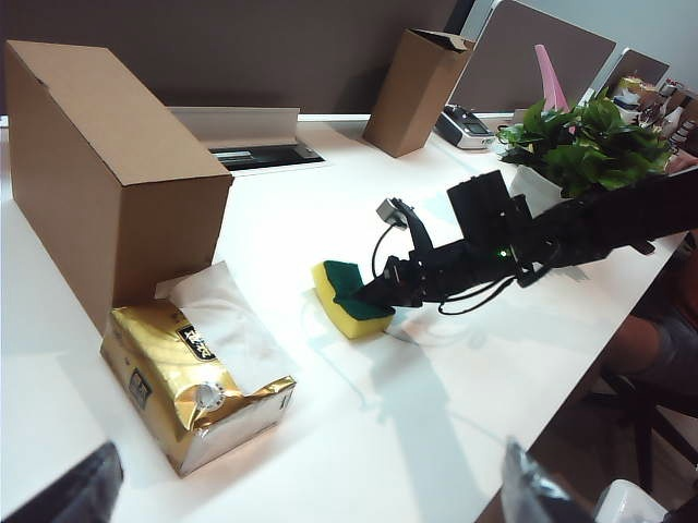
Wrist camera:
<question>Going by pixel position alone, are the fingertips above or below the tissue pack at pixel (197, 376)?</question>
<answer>Below</answer>
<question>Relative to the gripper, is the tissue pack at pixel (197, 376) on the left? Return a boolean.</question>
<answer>True</answer>
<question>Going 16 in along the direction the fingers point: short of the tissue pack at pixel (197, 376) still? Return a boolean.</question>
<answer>False</answer>
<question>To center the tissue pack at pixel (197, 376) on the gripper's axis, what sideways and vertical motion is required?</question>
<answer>4.5 in left, then 7.1 in down</answer>
